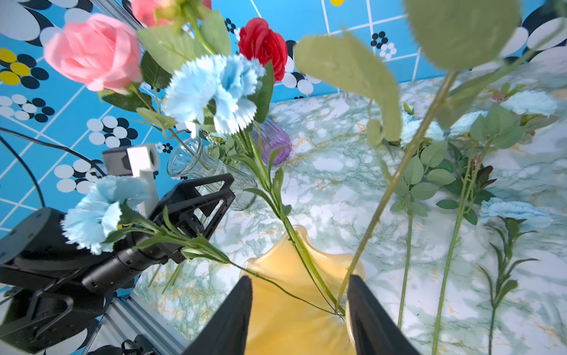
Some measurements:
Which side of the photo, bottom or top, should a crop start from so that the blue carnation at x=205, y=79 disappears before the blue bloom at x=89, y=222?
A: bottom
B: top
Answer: B
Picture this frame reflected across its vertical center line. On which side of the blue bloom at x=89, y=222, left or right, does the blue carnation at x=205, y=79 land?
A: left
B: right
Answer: A
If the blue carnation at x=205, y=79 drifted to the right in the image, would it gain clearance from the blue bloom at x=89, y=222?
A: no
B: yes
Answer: B
